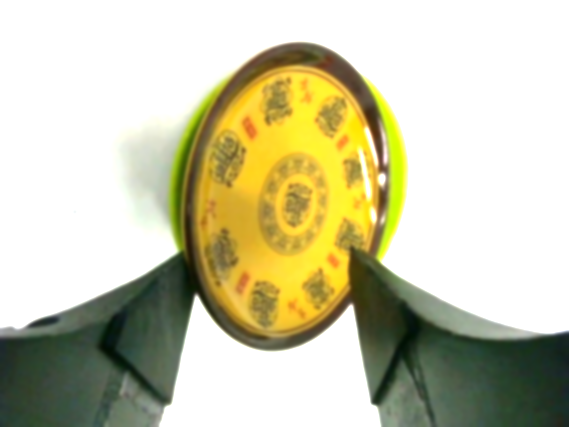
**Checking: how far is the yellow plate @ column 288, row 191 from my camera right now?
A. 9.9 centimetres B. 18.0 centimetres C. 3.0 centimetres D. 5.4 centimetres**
B.

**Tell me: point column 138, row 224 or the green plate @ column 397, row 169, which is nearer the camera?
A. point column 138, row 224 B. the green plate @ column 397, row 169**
A.

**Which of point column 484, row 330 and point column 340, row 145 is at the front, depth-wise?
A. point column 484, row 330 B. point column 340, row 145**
A.

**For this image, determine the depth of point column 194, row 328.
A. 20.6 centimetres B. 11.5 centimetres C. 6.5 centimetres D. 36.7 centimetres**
A.

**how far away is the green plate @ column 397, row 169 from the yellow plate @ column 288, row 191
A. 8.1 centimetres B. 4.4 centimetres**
A.

